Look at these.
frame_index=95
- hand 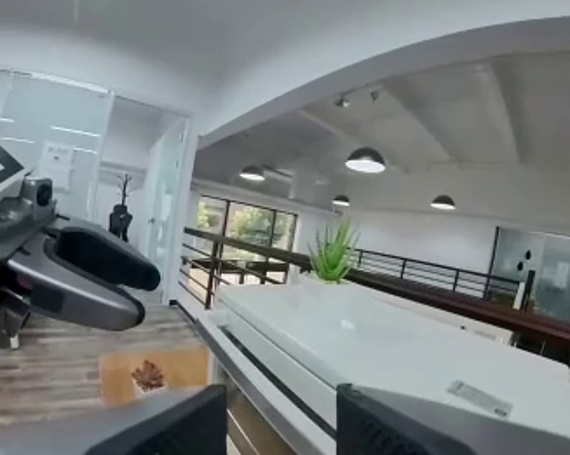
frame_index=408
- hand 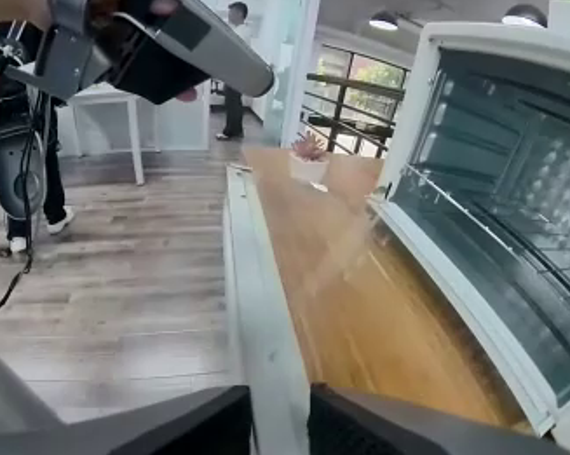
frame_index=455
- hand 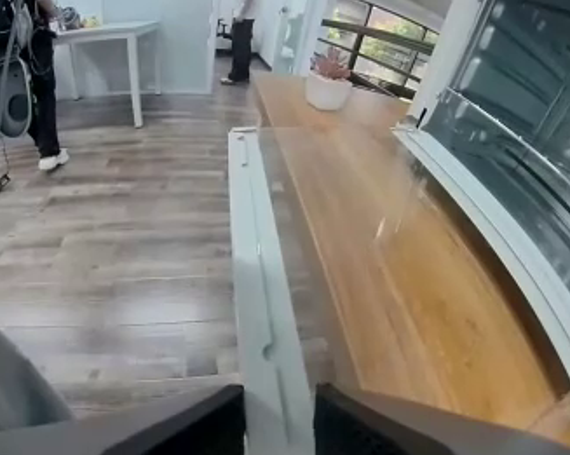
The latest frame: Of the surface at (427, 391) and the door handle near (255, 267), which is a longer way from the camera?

Out of the surface at (427, 391) and the door handle near (255, 267), the one further from the camera is the door handle near (255, 267).

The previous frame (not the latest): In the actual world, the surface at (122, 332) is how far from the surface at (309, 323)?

A string stretched from the surface at (122, 332) to the surface at (309, 323) would measure 3.4 feet.

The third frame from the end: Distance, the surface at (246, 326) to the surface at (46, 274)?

The actual distance between the surface at (246, 326) and the surface at (46, 274) is close to 0.7 feet.

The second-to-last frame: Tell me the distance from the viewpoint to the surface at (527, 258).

Looking through the camera, the surface at (527, 258) is about 1.0 feet away.

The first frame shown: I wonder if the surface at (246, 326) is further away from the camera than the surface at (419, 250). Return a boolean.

False

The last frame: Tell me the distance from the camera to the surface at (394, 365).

The distance between the lens and the surface at (394, 365) is 0.4 feet.

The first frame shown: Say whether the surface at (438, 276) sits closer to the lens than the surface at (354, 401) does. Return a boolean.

False

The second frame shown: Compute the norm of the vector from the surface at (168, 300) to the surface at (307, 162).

distance from the surface at (168, 300) to the surface at (307, 162) is roughly 3.2 feet

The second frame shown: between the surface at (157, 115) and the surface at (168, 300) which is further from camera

Between the surface at (168, 300) and the surface at (157, 115), the one that lies farther from the camera is the surface at (157, 115).

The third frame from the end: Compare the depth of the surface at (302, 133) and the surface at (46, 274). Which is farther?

Measured from the camera, the farther of the surface at (302, 133) and the surface at (46, 274) is the surface at (302, 133).

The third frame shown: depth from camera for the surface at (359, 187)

The distance between the lens and the surface at (359, 187) is 0.8 feet.

